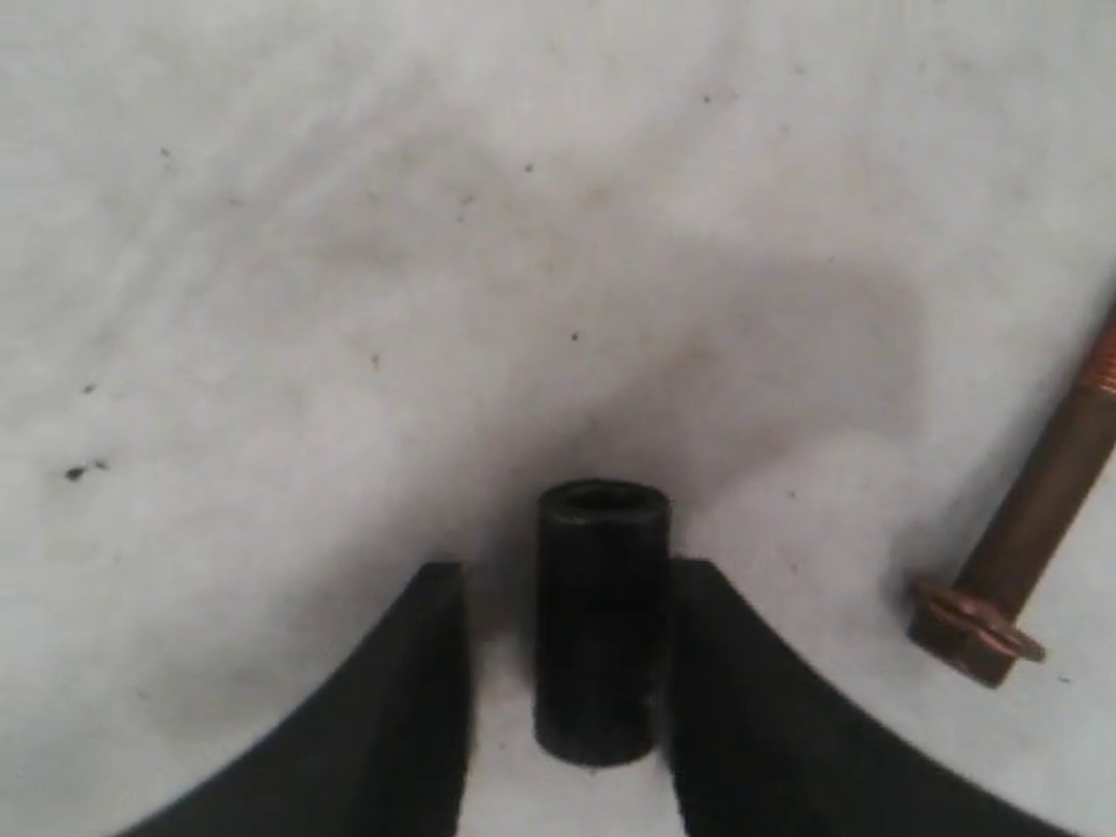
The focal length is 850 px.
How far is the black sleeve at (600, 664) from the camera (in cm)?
11.0
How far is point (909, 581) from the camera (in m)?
0.14
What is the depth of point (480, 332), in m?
0.11
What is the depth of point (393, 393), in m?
0.11
